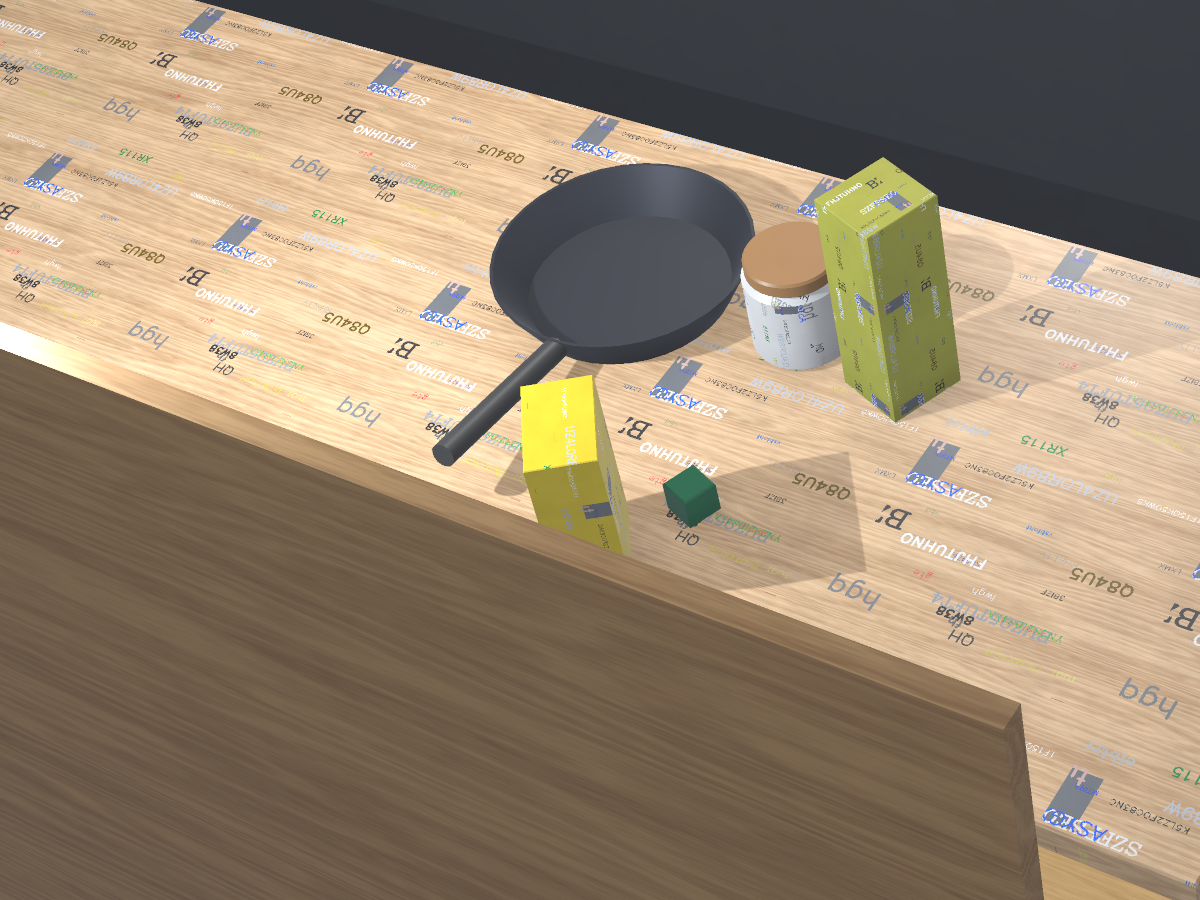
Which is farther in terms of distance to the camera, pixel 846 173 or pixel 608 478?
pixel 846 173

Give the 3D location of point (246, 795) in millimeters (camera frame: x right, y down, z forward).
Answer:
(-279, 273, 2123)

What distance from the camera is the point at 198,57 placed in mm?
2787

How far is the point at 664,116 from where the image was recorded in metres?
2.954

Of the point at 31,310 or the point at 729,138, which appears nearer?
the point at 31,310

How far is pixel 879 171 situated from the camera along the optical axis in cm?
214.6

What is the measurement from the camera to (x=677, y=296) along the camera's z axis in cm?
239.3

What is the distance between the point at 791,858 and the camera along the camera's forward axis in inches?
65.89

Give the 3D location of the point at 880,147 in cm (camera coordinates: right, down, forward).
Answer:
(29.1, -31.4, 278.9)

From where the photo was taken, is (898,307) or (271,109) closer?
(898,307)

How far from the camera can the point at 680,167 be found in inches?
96.48

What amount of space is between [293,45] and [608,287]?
0.550 metres

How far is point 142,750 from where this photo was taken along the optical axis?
218.4cm

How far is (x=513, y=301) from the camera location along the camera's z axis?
2399 millimetres

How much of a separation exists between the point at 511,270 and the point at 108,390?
2.364 ft

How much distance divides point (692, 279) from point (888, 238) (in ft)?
1.080

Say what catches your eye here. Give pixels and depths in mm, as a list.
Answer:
- pan (611,274): 2429 mm
- jar (789,297): 2242 mm

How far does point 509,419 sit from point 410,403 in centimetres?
9.7
